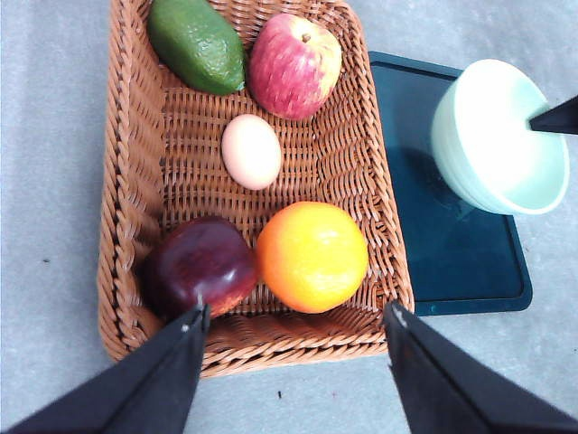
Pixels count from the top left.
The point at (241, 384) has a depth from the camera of 289 mm.
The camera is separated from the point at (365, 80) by 338 mm.
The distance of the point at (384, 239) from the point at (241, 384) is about 145 mm.
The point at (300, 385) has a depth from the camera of 304 mm.
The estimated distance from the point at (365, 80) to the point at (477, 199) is 135 mm.
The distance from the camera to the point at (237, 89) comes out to 325 mm.
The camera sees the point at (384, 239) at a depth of 302 mm.
